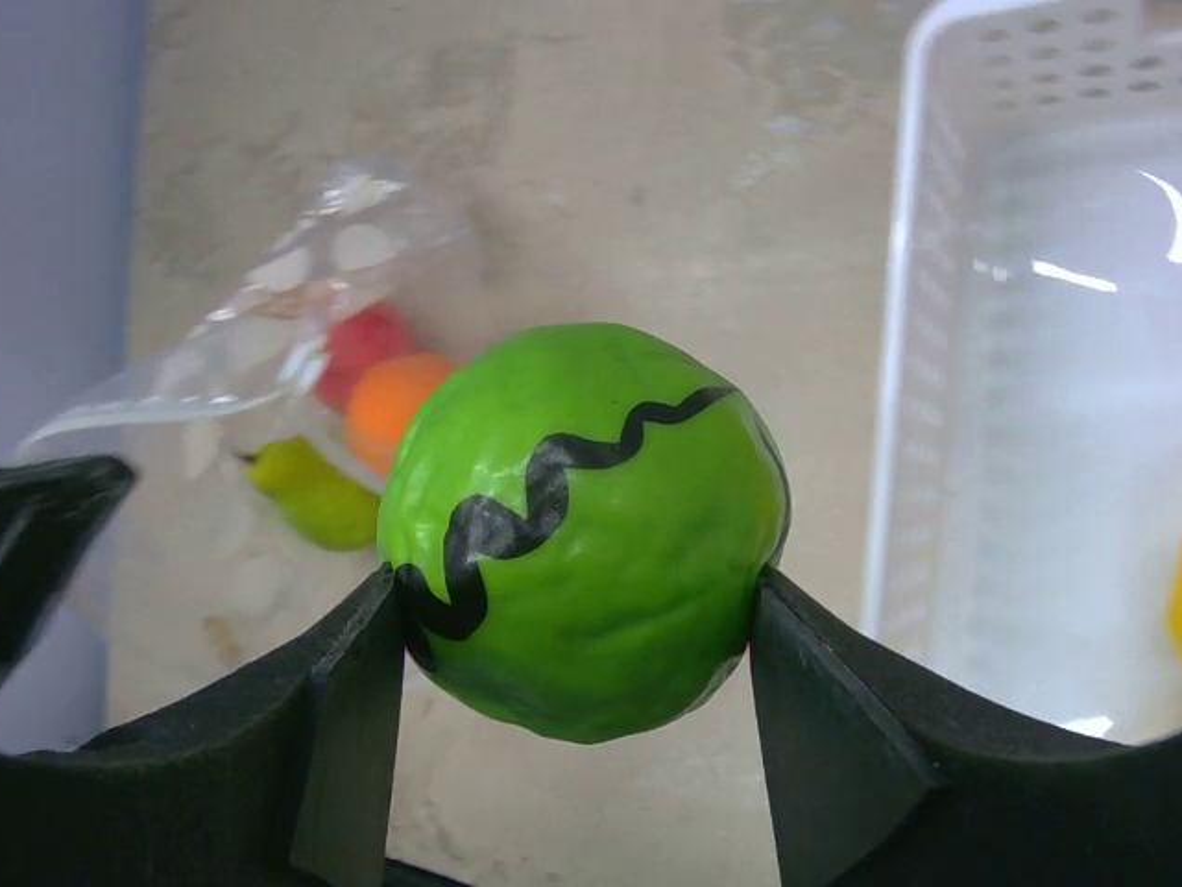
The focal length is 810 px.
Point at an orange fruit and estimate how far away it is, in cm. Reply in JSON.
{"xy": [401, 379], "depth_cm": 39.7}
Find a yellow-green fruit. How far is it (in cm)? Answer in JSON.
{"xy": [325, 503], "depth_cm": 41.4}
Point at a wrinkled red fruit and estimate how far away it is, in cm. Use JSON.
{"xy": [368, 337], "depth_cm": 42.9}
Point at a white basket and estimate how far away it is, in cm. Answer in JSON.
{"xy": [1123, 342], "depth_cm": 29.4}
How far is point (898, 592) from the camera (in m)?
0.268
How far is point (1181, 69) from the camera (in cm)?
26.4
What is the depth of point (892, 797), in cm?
8.0
